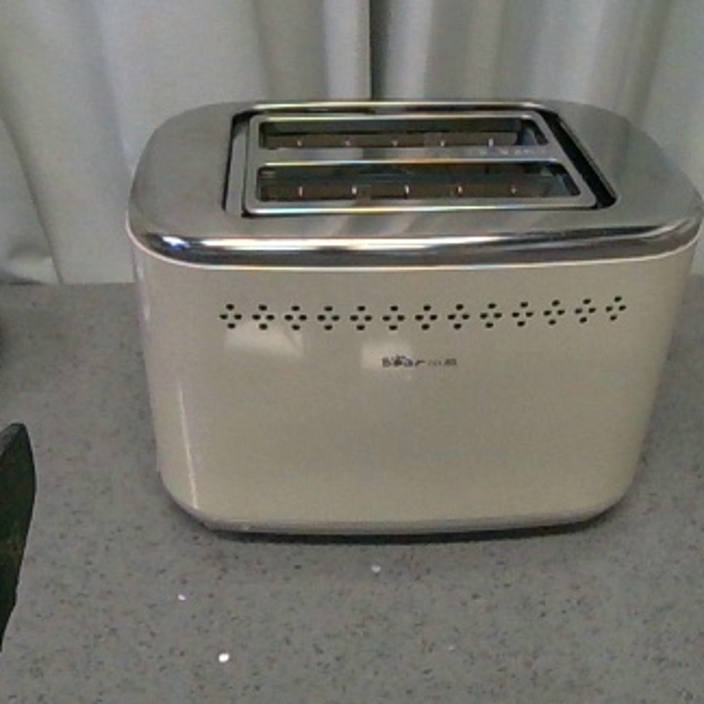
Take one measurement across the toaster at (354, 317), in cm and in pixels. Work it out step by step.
Real span ~ 23.1 cm
Edges: (140, 319), (675, 315)
Span in the image = sqrt((675 - 140)**2 + (319 - 315)**2) = 535 px
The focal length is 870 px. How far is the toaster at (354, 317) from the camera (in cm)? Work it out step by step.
Depth = focal length * real span / span in the image = 870 * 23.1 / 535 = 37.6 cm
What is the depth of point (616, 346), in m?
0.371
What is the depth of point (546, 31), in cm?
58.4
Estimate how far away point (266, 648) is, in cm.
38.6
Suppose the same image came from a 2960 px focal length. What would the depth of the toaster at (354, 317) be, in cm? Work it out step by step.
Depth = focal length * real span / span in the image = 2960 * 23.1 / 535 = 127.8 cm
